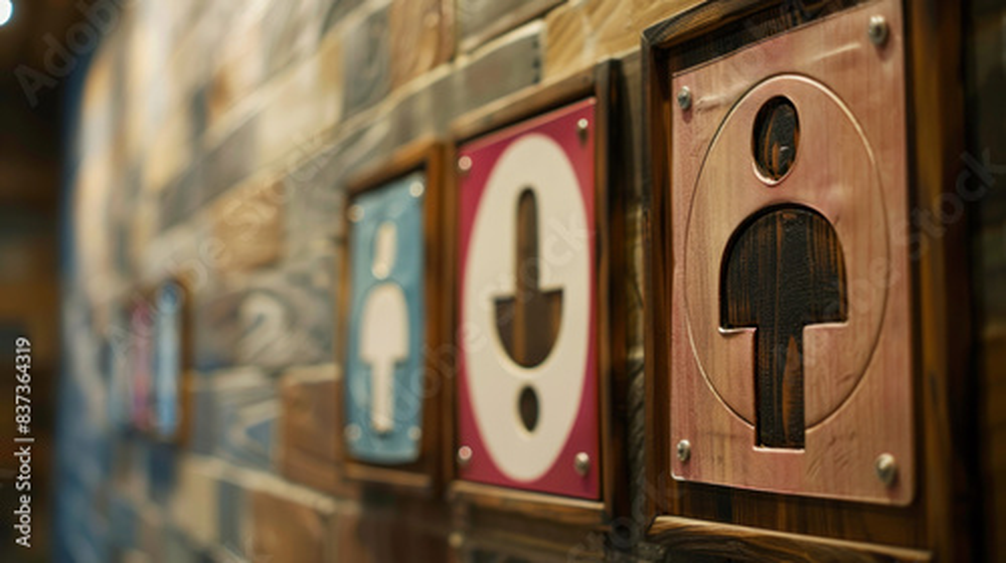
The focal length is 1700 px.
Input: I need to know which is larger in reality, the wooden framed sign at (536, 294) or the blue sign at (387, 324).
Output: Looks like the wooden framed sign.
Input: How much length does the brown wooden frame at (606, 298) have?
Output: I make the brown wooden frame at (606, 298) about 24.0 centimeters.
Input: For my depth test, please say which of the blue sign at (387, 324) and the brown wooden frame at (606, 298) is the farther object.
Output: It would be the blue sign.
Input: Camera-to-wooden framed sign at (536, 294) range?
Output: 98.0 centimeters.
